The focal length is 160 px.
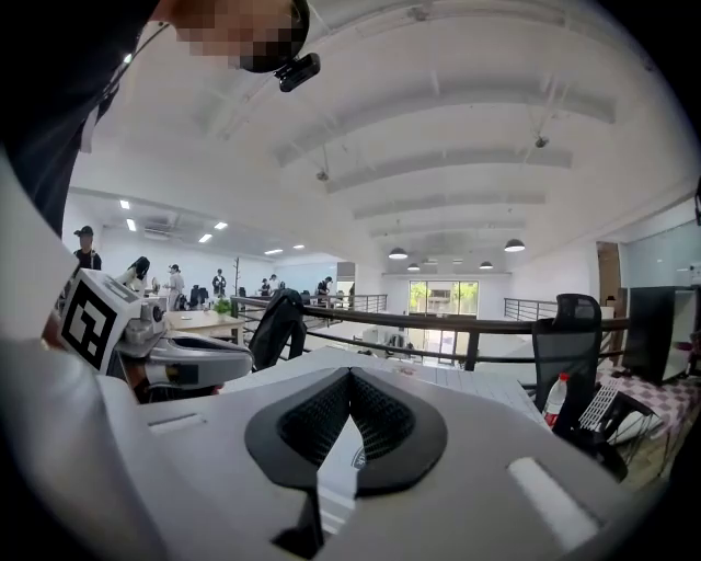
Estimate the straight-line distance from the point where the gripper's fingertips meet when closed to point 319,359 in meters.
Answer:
0.920

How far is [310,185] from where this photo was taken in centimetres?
333.4

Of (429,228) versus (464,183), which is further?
(429,228)

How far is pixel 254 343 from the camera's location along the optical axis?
1.168 meters

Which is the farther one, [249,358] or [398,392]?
[249,358]

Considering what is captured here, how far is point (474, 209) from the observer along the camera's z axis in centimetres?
340.3

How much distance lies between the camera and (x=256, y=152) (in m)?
2.209

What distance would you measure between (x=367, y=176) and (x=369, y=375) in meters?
3.792

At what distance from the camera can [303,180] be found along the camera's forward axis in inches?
123.73

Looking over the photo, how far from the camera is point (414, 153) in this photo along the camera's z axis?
8.030 ft

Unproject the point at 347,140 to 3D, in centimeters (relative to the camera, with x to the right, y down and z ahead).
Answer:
(-5.3, -234.5, 222.1)

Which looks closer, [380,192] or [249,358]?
[249,358]

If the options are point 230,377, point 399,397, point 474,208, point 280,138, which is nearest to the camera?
point 399,397

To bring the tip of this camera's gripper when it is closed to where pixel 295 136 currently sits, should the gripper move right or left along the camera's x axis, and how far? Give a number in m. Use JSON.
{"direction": "left", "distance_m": 0.872}

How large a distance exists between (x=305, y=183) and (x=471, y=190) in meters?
3.731

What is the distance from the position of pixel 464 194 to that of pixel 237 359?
4675 mm

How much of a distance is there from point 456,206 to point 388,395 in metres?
4.697

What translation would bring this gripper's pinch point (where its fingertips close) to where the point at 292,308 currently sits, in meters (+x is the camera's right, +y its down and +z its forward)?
(-0.434, 0.137, 1.107)

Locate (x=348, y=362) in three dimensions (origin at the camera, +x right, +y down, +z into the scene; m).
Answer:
(-0.012, 0.454, 0.902)

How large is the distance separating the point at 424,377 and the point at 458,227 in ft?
15.763

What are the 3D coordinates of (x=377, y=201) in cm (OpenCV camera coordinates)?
(68.3, -214.2, 400.3)

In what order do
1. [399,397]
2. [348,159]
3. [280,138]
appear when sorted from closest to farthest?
[399,397], [280,138], [348,159]

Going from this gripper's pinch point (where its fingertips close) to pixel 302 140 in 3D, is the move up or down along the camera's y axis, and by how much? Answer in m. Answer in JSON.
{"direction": "up", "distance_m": 2.363}

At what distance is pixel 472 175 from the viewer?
8.314 ft

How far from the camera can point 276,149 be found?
2.258m

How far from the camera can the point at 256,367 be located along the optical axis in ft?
3.574

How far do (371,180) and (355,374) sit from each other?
3763mm
